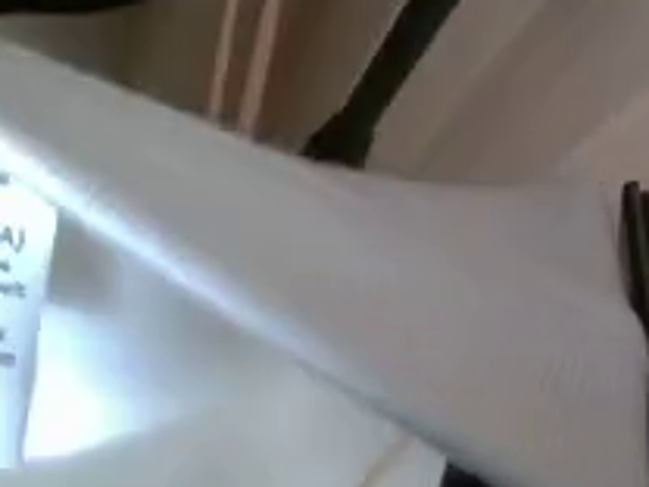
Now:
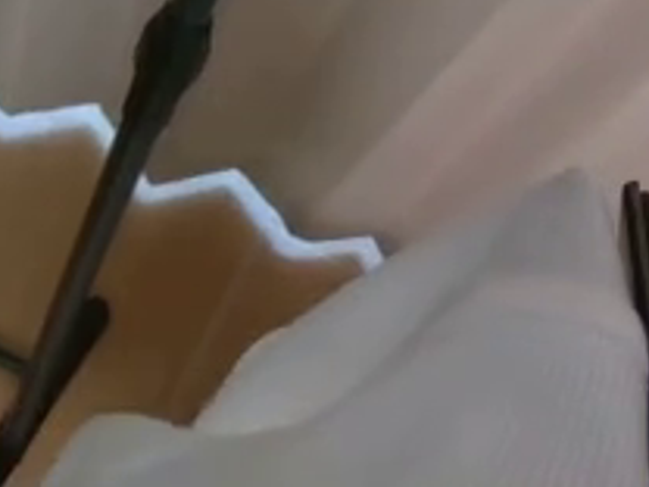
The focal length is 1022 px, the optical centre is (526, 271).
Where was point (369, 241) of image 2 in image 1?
hidden
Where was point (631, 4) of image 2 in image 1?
out of view
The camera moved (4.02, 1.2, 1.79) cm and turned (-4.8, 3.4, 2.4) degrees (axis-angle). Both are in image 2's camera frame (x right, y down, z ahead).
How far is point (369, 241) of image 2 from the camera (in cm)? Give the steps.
Same point in image 1: hidden, so can't triangulate
Estimated depth ≈ 137.8 cm
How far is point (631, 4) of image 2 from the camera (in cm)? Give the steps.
Same point in image 1: out of view, so can't triangulate
Estimated depth ≈ 92.8 cm
